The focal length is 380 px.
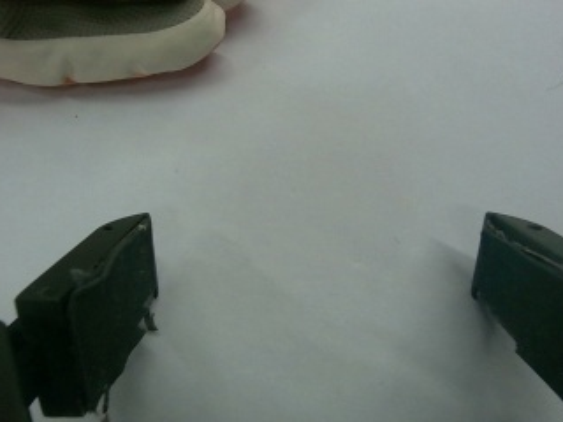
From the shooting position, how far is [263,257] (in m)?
0.11

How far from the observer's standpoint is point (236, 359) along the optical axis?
0.328 ft

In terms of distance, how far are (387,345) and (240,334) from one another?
0.04 m

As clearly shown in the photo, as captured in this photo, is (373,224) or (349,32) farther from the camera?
(349,32)

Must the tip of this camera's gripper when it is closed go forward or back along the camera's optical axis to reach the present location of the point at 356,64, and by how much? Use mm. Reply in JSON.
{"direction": "forward", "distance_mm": 33}

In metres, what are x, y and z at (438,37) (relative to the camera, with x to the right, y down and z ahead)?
(0.063, -0.069, 0.152)

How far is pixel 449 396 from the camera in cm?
9.5

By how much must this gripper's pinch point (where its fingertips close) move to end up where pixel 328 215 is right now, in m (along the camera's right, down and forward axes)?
(0.005, -0.005, 0.005)

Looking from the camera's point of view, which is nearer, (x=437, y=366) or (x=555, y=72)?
(x=437, y=366)

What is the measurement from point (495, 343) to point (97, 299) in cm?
9.6

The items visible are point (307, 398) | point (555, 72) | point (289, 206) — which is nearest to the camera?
point (307, 398)

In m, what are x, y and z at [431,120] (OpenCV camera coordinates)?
(0.052, -0.032, 0.133)

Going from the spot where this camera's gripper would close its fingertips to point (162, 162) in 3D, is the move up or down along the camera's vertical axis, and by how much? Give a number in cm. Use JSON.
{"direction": "up", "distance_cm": 2.2}

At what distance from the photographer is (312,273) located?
0.359 feet

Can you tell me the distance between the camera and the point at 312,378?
0.10 metres

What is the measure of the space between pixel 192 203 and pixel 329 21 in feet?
0.32

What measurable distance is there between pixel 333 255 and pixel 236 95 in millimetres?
69

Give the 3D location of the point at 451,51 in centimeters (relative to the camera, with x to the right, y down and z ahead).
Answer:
(6.6, -6.2, 14.8)

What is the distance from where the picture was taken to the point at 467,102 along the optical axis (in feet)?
0.45

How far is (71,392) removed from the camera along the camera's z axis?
61mm

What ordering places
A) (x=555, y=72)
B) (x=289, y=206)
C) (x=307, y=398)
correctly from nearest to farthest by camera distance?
(x=307, y=398), (x=289, y=206), (x=555, y=72)

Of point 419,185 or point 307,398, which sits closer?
point 307,398

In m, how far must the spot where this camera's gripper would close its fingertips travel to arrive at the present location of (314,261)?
0.008

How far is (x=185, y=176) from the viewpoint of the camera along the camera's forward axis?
125mm

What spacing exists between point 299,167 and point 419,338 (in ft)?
0.20

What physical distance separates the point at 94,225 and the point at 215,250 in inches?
1.54

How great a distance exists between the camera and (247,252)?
11.3 centimetres
